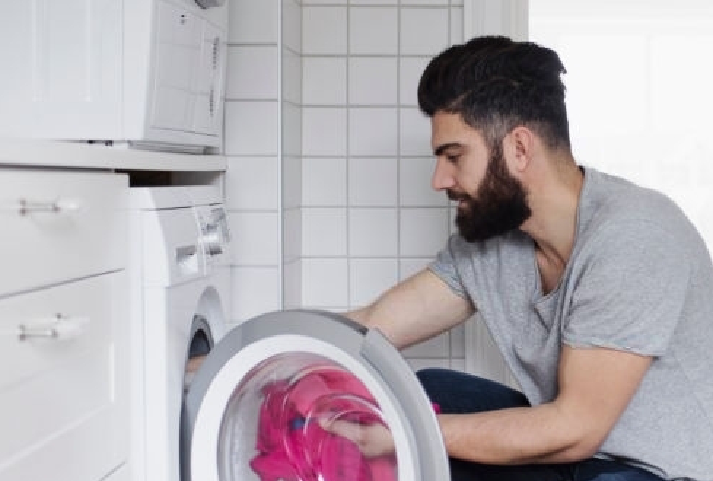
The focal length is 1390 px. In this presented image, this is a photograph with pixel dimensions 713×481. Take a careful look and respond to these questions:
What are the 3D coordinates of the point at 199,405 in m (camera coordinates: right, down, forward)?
(-0.23, 0.24, 2.04)

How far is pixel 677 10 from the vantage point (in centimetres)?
888

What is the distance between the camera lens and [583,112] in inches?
355

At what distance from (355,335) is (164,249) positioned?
0.31m

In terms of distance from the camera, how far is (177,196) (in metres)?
2.11

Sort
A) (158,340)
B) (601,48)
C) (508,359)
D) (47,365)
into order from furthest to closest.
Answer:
(601,48), (508,359), (158,340), (47,365)

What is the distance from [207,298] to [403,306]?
1.11 ft

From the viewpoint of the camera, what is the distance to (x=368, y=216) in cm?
280

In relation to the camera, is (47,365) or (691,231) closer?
(47,365)

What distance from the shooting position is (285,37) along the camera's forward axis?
262cm

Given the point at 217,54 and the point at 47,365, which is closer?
the point at 47,365

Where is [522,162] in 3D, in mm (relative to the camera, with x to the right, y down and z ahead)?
(257, -121, 2154)

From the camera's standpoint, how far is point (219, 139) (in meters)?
2.52

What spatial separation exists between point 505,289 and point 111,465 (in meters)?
0.78

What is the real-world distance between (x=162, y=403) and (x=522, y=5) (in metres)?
1.25

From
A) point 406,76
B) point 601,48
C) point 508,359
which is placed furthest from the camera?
point 601,48

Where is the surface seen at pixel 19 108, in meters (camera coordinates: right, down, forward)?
(-0.47, -0.18, 2.03)

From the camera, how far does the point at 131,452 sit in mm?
1957

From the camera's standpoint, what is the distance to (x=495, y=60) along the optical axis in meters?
2.12

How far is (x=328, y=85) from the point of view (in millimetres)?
2817

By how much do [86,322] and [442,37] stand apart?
1299mm

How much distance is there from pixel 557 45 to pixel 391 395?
7480 millimetres
